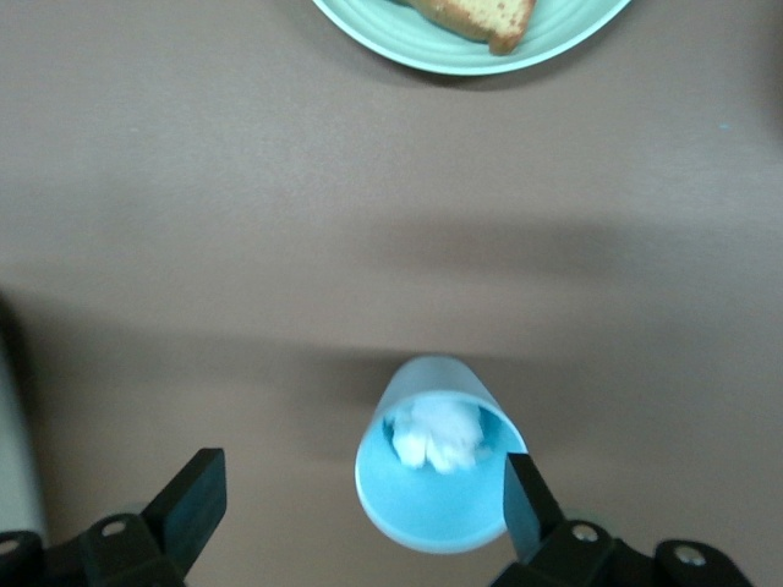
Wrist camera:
Let me know the depth of the sky-blue cup at (433, 513). [inches] Return JSON. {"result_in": 9.3}
what's the in-plane offset to the sky-blue cup at (433, 513) from the tool tip's line
[inches] Return JSON. Count right and up as positive. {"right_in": 1.2, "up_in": -2.0}
